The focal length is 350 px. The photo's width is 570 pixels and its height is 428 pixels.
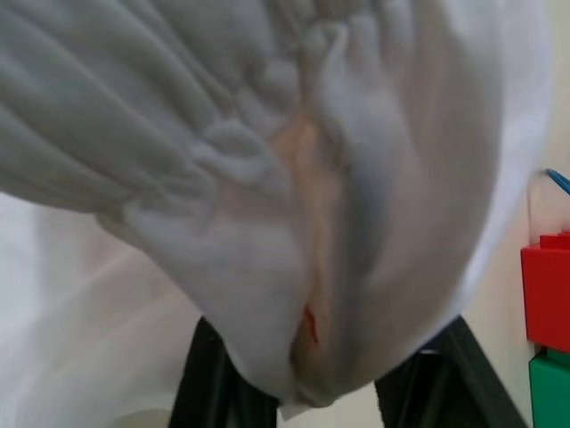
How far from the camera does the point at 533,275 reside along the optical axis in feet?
1.146

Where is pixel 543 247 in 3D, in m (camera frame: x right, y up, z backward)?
(0.262, -0.032, -0.348)

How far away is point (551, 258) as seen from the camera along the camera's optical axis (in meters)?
0.333

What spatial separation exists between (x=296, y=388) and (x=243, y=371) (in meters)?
0.012

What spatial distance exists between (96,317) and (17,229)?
0.144ft

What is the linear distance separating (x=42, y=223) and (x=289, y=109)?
10.6cm

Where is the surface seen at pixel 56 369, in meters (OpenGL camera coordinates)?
(-0.084, -0.058, -0.131)

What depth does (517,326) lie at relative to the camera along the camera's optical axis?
35.5 centimetres

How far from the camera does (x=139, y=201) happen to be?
67mm

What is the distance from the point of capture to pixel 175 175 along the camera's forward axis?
0.069m

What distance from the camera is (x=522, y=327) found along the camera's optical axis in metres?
0.361

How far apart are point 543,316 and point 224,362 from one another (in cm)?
40.4

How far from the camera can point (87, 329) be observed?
137mm

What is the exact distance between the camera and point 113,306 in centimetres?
14.2

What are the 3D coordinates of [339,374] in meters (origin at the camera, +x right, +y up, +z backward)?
(0.011, -0.029, -0.065)

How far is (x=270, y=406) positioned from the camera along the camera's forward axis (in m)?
0.062
